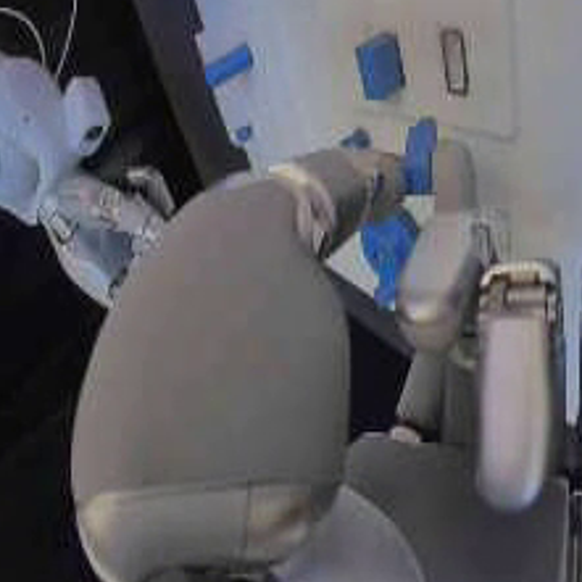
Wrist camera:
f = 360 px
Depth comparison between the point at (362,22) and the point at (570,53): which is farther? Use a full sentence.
Between the point at (362,22) and the point at (570,53), the greater distance from the camera belongs to the point at (362,22).
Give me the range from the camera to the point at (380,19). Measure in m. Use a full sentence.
From the lens, the point at (380,19) is about 0.145 m away.
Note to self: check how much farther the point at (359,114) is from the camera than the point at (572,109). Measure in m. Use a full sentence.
The point at (359,114) sits deeper in the scene than the point at (572,109), by 0.104 m.
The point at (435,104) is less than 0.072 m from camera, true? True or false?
False.
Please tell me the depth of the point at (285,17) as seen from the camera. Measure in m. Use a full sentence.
The z-distance from the camera to the point at (285,17) is 0.205 m.
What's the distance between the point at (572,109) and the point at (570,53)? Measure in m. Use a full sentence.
A string stretched from the point at (572,109) to the point at (570,53) would measure 0.018 m.
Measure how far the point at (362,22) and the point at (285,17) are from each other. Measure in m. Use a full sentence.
The distance separating the point at (362,22) and the point at (285,17) is roughly 0.072 m.
